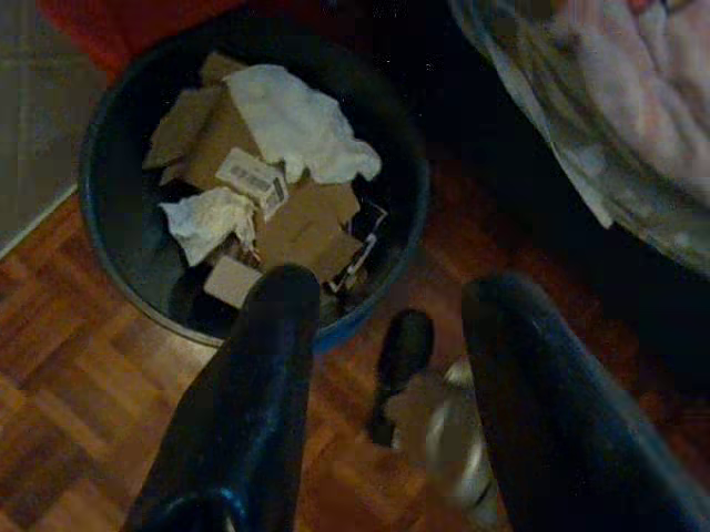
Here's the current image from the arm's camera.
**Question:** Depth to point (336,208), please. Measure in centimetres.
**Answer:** 46.4 centimetres.

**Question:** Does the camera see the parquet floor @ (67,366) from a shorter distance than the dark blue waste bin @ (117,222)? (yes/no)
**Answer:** No.

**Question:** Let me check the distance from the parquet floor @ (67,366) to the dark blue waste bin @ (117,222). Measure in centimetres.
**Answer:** 37.7 centimetres.

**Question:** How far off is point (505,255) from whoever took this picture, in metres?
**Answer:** 0.678 metres.

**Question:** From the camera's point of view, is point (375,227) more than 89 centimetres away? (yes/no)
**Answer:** No.

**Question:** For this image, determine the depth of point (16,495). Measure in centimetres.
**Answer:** 63.7 centimetres.

